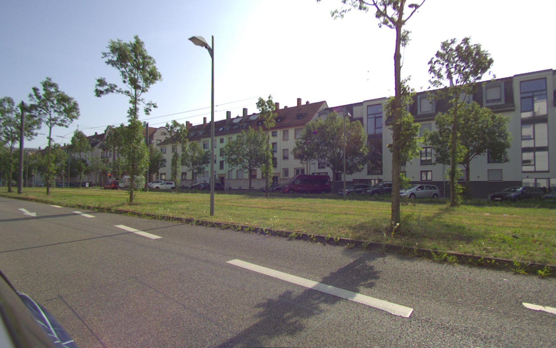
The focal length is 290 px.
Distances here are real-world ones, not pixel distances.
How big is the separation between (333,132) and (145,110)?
20.0 metres

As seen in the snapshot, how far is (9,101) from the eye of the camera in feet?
98.1

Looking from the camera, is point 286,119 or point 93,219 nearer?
point 93,219

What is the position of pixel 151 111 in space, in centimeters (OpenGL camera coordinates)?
(-673, 328, -1585)

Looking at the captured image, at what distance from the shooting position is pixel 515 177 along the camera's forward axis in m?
30.1

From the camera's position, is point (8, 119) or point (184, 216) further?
point (8, 119)

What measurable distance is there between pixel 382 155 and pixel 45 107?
36124mm

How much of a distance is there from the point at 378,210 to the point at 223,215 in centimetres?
722

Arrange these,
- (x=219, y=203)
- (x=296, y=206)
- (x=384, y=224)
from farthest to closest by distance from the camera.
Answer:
(x=219, y=203) → (x=296, y=206) → (x=384, y=224)

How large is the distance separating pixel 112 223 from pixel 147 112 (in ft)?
25.4

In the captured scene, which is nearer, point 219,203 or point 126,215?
point 126,215

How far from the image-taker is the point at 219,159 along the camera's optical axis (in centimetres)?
5735

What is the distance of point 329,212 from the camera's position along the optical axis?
12.1 meters

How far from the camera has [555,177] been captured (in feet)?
92.7

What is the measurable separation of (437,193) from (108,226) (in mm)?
26866

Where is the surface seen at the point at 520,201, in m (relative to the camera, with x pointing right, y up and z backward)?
(17.76, -1.97, -20.79)

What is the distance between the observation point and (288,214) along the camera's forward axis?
10.9 m

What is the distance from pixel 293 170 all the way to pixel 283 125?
25.5 ft

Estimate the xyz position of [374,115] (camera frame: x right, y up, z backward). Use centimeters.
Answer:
(1376, 760, -3932)

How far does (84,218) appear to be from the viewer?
10976 millimetres

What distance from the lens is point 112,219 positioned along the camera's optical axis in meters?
10.6

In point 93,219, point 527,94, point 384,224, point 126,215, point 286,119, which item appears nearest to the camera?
point 384,224

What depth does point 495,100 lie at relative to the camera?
3186cm
